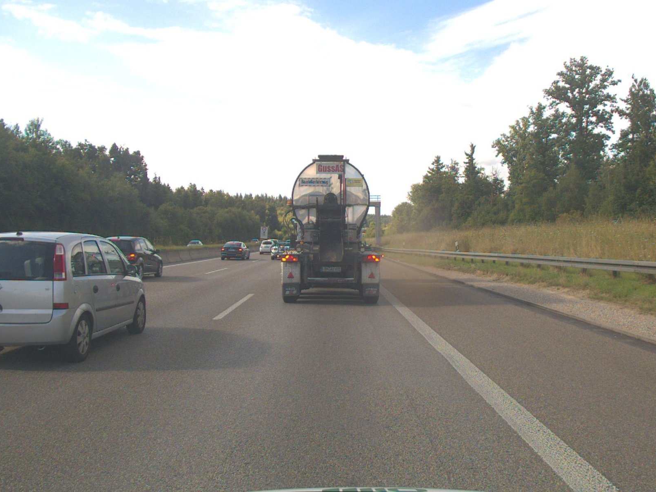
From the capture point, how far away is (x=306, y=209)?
16.6m

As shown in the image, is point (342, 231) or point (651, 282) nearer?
point (342, 231)

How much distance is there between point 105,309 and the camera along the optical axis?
910 cm

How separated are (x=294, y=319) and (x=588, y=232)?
22.9m

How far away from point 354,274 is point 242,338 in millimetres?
5936

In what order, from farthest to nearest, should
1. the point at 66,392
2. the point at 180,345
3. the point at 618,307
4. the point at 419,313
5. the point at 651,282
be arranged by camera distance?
the point at 651,282 → the point at 618,307 → the point at 419,313 → the point at 180,345 → the point at 66,392

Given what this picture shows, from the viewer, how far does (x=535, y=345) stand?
389 inches

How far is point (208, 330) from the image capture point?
11.4 meters

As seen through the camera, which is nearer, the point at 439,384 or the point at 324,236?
the point at 439,384

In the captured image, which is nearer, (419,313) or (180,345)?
(180,345)

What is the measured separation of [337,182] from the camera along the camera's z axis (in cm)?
1662

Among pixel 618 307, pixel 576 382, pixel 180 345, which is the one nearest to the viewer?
pixel 576 382

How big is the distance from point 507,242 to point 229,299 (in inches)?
985

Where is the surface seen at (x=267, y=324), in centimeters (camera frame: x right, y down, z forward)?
(-112, 139, 1239)

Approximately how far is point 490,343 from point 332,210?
7.41 m

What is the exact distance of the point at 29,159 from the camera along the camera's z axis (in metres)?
75.7

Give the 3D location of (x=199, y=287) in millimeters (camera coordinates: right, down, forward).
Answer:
(-4217, 1288, 21807)

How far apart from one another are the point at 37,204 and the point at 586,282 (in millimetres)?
65900

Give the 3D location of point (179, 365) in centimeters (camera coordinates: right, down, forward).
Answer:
(-183, 139, 817)

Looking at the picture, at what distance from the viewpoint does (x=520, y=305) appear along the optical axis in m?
16.4

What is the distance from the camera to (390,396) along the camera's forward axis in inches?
257

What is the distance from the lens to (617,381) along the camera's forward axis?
23.9ft

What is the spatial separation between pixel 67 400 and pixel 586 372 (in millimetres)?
5713
